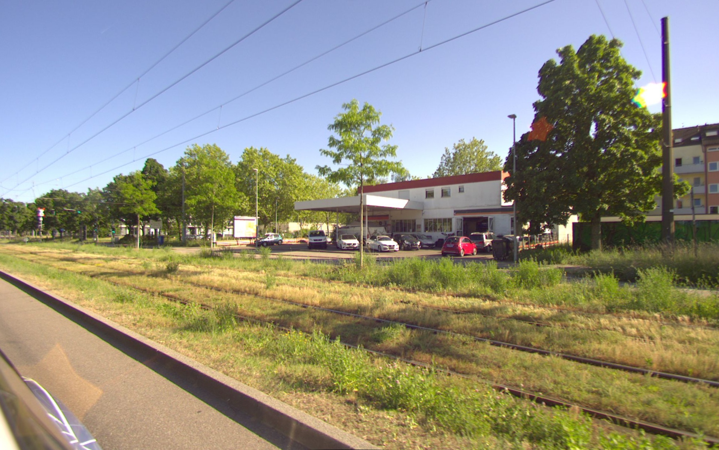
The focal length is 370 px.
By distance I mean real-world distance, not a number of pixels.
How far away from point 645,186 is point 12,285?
30.9 metres

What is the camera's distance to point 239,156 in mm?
58850

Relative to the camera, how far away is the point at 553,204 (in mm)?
20650

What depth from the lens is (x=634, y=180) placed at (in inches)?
873

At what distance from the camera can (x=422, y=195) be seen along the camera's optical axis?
138 ft

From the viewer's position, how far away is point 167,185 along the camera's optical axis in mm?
57100

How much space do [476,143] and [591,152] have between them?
49541 mm

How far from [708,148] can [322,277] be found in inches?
2362

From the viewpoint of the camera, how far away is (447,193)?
44448 millimetres

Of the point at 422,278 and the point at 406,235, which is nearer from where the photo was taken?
the point at 422,278

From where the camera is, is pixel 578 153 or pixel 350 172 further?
pixel 578 153

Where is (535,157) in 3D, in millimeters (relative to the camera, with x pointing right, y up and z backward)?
(11045, 3925, -22755)

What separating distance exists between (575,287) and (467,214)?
30322 millimetres

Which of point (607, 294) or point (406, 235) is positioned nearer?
point (607, 294)

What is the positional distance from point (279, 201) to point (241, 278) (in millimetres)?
54295

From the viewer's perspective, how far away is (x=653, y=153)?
19.9 m

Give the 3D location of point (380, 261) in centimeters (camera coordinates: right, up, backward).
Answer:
(97, -135, -1376)

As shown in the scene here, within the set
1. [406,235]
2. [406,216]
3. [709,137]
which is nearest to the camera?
[406,235]

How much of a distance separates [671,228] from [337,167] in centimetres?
2109

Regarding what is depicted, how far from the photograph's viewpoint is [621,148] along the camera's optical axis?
19576 mm

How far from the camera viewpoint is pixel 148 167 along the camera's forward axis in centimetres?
6103

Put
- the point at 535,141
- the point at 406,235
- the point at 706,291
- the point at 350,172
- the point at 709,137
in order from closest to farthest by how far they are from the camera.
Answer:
1. the point at 706,291
2. the point at 350,172
3. the point at 535,141
4. the point at 406,235
5. the point at 709,137

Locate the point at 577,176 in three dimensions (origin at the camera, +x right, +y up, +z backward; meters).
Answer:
(11.99, 2.47, -20.03)
